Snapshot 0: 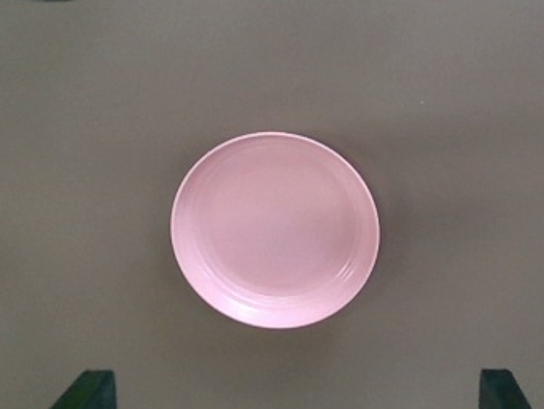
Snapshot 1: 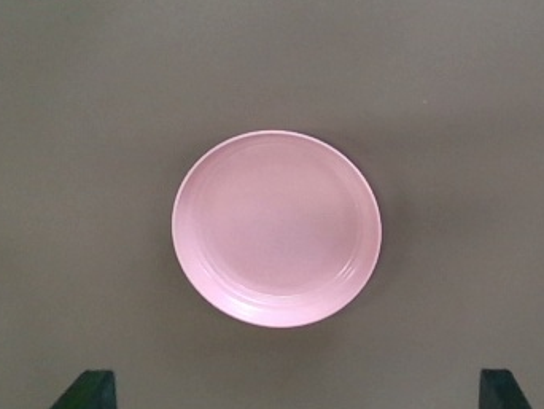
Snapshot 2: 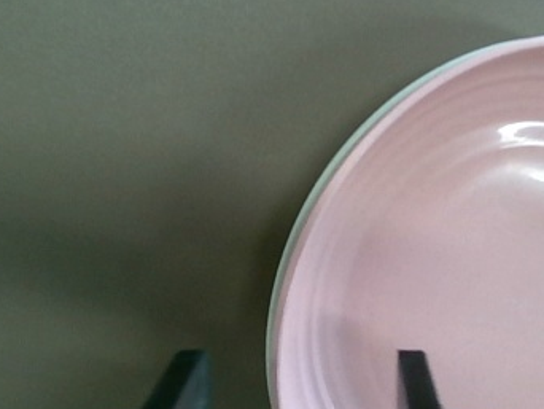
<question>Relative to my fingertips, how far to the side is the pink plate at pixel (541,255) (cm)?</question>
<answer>right by 8.7</answer>
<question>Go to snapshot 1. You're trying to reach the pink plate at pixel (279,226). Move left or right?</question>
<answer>left</answer>
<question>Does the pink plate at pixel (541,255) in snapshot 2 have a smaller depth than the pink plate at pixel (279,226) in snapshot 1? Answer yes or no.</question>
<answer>yes</answer>
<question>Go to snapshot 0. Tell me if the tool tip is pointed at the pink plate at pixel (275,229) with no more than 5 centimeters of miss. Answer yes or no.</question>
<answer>no</answer>
